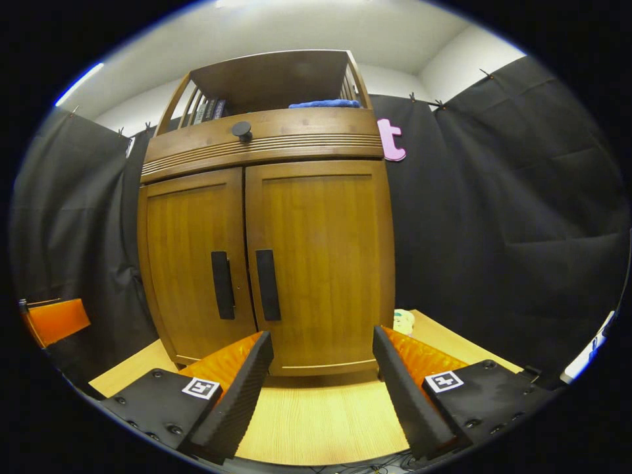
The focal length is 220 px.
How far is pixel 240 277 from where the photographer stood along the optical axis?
1.260ft

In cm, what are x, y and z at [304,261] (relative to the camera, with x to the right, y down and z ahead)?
(-2.1, 5.1, 38.6)

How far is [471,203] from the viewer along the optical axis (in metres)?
0.877

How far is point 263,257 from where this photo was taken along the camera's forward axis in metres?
0.355

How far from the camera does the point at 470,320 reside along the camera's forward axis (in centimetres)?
81.3

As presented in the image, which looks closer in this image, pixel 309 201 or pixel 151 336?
pixel 309 201

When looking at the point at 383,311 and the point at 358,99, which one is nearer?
the point at 383,311

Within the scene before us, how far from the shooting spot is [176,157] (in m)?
0.373

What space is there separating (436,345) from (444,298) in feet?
1.580

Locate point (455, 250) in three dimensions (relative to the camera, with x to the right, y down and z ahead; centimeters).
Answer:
(75.9, 7.9, 95.1)

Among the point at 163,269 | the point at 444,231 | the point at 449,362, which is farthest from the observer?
the point at 444,231

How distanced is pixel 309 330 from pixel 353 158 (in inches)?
16.17

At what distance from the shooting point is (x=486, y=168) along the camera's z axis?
29.63 inches

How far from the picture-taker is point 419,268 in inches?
38.27

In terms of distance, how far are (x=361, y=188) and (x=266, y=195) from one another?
18.3 cm

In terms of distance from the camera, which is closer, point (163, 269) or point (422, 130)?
point (163, 269)

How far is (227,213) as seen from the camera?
0.382m

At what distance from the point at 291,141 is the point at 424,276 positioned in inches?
37.98

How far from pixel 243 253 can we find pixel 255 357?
0.997 ft

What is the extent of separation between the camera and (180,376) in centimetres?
6.3

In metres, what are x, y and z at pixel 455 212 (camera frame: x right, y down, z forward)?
(0.773, -0.156, 0.958)

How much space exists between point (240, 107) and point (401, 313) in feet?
4.036

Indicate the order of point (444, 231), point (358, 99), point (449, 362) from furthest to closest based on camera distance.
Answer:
point (444, 231)
point (358, 99)
point (449, 362)
